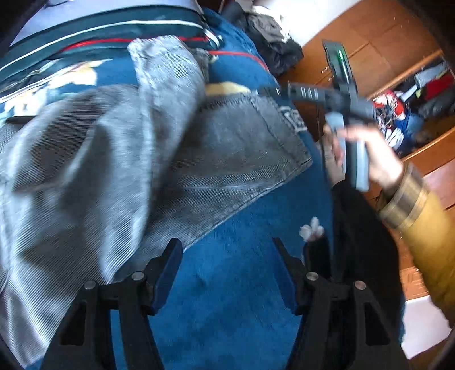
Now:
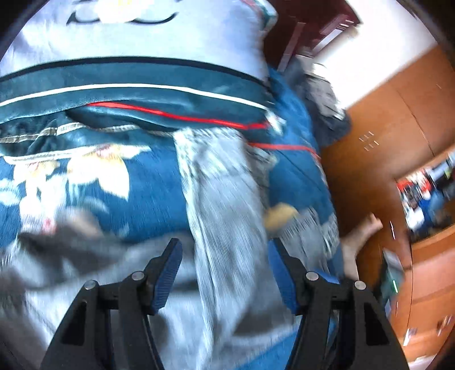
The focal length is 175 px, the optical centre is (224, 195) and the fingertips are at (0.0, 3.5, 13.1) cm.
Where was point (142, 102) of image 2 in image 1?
[103, 36]
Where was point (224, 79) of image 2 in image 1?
[162, 11]
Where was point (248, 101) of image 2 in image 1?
[184, 22]
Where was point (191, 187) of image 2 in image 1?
[141, 62]
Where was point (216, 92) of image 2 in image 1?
[157, 19]
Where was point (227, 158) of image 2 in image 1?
[168, 45]
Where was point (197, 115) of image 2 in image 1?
[145, 36]
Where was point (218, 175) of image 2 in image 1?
[161, 54]
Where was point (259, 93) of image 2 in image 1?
[192, 16]
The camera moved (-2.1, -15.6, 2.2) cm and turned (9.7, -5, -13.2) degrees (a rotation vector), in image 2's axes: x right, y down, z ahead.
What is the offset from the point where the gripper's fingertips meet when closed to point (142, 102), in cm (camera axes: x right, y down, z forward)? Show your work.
In image 1: (103, 36)
Lens distortion: too large to triangulate
Depth ≈ 16.8 cm
Right of the camera ≈ -9.7 cm
Down from the camera ≈ -11.0 cm
Offset = (right, down, depth) - fingertips = (-9.7, -11.0, 16.8) - (0.0, 3.5, 13.1) = (-9.7, -14.5, 3.7) cm
Would the fingertips close on that exact spot? no
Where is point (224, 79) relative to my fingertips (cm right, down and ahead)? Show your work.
In image 1: (162, 11)
Lens distortion: too large to triangulate
Depth ≈ 19.7 cm
Right of the camera ≈ 0.0 cm
Down from the camera ≈ -15.6 cm
Offset = (right, down, depth) - fingertips = (0.0, -15.6, 19.7) - (0.0, 3.5, 13.1) = (0.0, -19.1, 6.6) cm
Would the fingertips close on that exact spot? no
